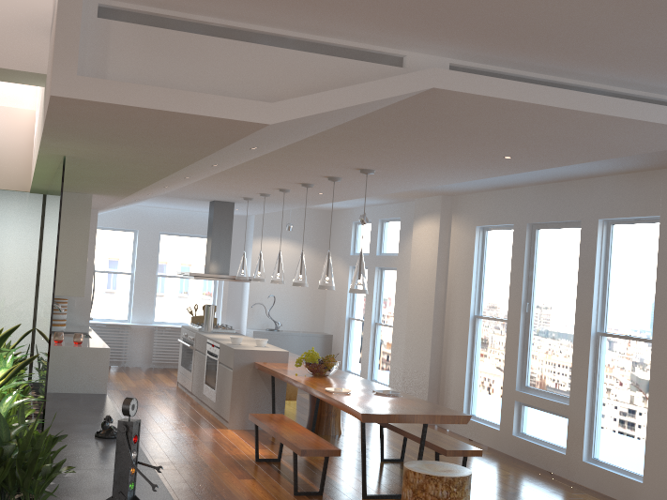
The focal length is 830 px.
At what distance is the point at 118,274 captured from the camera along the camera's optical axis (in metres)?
13.0

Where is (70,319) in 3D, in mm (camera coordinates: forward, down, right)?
(10146, 859, -3248)

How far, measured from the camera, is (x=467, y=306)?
9.40 m

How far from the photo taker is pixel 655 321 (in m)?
6.71

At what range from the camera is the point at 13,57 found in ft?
13.5

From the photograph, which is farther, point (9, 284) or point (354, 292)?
point (9, 284)

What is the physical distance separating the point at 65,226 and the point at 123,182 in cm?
162

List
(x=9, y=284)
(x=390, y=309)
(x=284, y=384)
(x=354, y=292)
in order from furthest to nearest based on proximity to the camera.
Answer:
(x=390, y=309) > (x=284, y=384) > (x=9, y=284) > (x=354, y=292)

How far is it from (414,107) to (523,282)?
15.3ft

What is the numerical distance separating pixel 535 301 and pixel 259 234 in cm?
580

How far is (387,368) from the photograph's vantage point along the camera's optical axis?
11.4 meters

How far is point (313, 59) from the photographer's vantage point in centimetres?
365

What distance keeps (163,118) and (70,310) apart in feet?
23.8

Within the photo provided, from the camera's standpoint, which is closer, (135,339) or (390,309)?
(390,309)

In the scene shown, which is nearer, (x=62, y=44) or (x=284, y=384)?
(x=62, y=44)

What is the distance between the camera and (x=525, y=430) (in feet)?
27.3

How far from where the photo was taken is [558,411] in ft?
25.4

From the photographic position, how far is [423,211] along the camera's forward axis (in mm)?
10313

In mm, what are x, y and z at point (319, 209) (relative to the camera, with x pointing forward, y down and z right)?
(13373, -648, -230)

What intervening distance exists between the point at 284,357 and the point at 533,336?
8.34 feet

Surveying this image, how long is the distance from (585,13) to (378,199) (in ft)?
25.6

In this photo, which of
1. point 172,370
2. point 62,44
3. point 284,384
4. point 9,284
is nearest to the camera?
point 62,44

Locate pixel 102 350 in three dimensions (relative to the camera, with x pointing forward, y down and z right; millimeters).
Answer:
(7866, 961, -2209)
